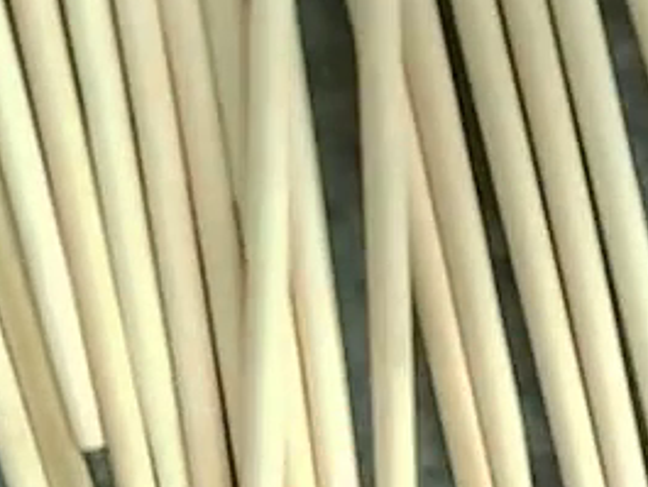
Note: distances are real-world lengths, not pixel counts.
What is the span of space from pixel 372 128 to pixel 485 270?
2.5cm

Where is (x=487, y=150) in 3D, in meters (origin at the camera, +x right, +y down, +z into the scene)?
(0.022, -0.012, 0.149)

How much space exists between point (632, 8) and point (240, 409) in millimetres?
76

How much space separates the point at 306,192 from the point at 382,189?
0.40 inches

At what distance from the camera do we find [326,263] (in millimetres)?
151

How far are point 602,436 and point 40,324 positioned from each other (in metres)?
0.08

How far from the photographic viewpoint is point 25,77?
0.488 feet

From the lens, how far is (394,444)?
151 millimetres

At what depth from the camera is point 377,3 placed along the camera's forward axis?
0.14 meters

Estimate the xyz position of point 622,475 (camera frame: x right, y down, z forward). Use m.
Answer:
(0.042, 0.033, 0.154)

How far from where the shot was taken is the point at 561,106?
0.488 feet

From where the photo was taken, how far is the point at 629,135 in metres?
0.15

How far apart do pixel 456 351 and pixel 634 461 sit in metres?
0.03

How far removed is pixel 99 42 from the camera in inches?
5.71

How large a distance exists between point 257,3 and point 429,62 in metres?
0.02

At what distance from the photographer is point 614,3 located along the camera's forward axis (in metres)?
0.15

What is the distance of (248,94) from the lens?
0.15 m

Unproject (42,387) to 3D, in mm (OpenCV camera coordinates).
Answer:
(-39, 20, 152)
